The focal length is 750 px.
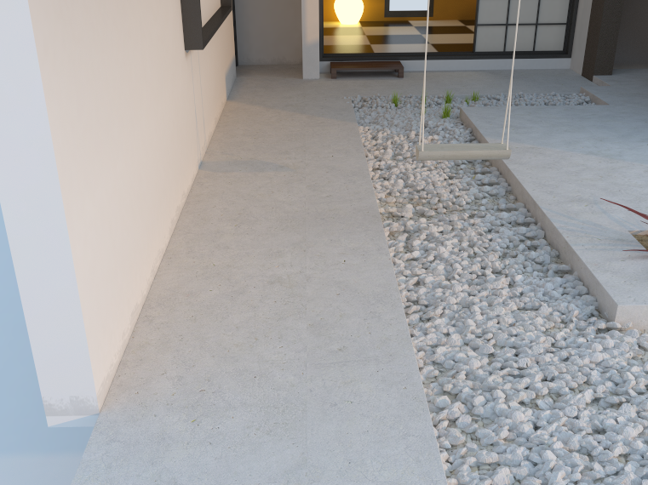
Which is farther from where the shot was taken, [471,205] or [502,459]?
[471,205]

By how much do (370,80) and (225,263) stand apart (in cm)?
428

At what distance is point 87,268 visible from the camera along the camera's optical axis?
2.35m

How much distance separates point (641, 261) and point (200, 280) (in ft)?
6.42

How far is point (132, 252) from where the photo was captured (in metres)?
2.96

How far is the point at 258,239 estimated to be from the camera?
376 centimetres

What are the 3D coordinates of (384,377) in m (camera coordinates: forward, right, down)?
(2.61, 0.21, 0.47)

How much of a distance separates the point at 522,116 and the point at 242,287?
10.8ft

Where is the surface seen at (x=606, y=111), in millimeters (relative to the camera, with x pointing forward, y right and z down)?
(5868, 2172, -1000)

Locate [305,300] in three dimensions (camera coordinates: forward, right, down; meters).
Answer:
(3.15, -0.08, 0.25)

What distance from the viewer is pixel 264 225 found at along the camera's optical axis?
3925 mm

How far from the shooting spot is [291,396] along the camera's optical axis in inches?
98.7

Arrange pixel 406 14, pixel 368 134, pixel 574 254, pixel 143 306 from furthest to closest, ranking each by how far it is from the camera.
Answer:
pixel 406 14, pixel 368 134, pixel 574 254, pixel 143 306

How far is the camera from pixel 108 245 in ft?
8.56

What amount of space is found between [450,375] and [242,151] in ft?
9.51

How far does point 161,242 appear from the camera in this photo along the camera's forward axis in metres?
3.54

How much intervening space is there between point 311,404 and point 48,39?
1.35m

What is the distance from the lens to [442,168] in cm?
491

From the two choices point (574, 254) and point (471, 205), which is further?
point (471, 205)

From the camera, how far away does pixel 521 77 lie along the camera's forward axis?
7392 millimetres

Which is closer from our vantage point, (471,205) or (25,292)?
(25,292)

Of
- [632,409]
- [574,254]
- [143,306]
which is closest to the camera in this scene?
[632,409]

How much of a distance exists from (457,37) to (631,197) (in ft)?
17.2
